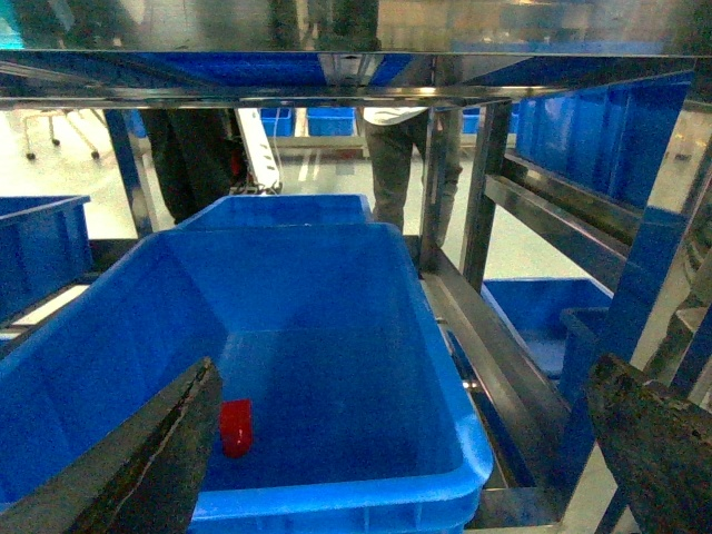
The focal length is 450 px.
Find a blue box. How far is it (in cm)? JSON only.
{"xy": [335, 506], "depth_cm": 21.6}
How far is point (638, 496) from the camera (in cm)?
8.7
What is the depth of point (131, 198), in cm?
100.0
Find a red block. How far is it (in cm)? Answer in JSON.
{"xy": [235, 427], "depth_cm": 44.2}
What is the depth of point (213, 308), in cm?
65.4
